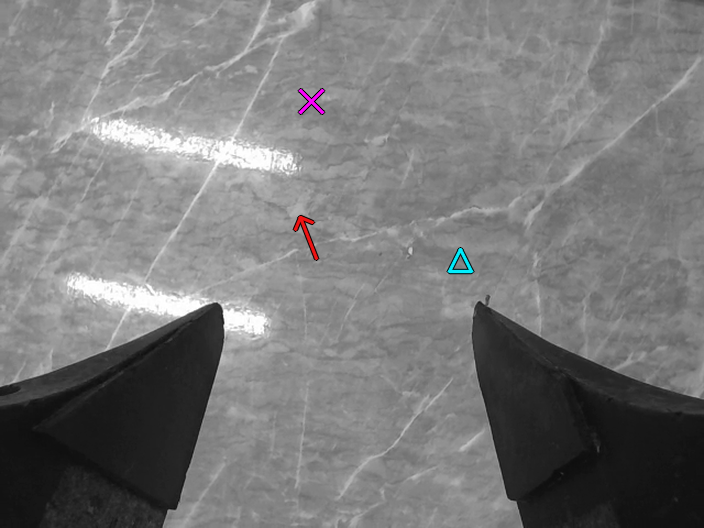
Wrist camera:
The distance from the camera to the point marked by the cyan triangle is 32 centimeters.
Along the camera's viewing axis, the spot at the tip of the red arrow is 32 centimeters out.
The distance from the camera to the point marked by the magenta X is 31 centimeters.
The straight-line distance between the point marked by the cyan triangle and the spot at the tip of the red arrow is 12 centimeters.
